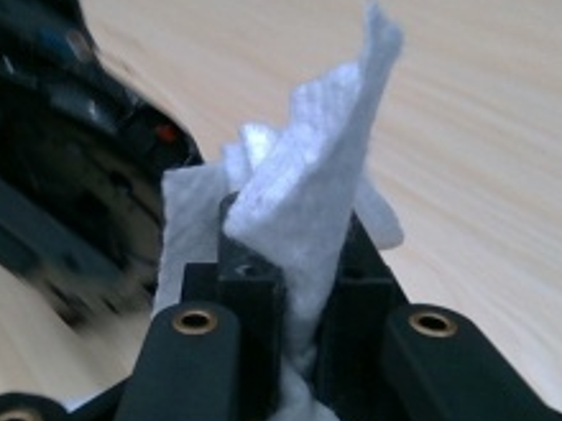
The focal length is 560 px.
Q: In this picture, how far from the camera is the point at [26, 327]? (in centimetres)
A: 23.7
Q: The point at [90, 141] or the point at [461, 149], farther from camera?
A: point at [461, 149]
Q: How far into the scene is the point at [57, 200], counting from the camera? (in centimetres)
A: 15.2
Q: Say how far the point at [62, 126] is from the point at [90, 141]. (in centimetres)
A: 0.9
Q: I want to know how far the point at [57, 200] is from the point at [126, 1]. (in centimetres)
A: 37.4
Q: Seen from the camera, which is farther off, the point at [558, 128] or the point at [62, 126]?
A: point at [558, 128]
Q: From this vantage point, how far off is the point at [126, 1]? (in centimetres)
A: 47.1
